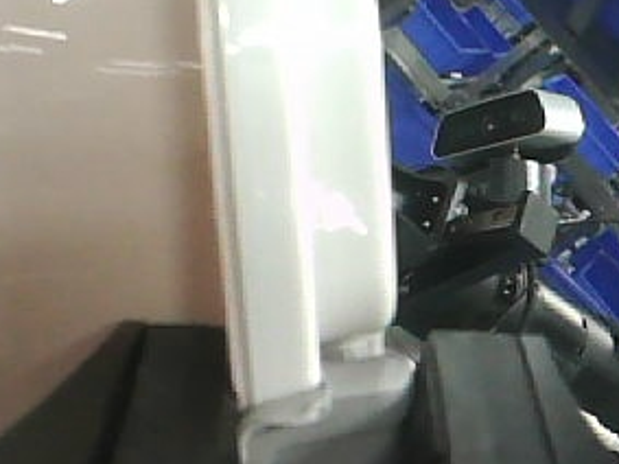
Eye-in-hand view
Measured in 3D, the distance from the spot at 289,314 to the spot at 184,73 is 3 cm.
The range from the camera to the spot at 547,320 is 55 cm.
The z-distance from the camera to the spot at 141,75 is 11 cm.
The spot at 184,73 appears at a camera distance of 11 cm.
The range from the camera to the spot at 248,423 is 10 cm.
The depth at the spot at 215,125 is 9 cm.
The spot at 289,314 appears at a camera distance of 9 cm.
The spot at 252,99 sits 9 cm from the camera.
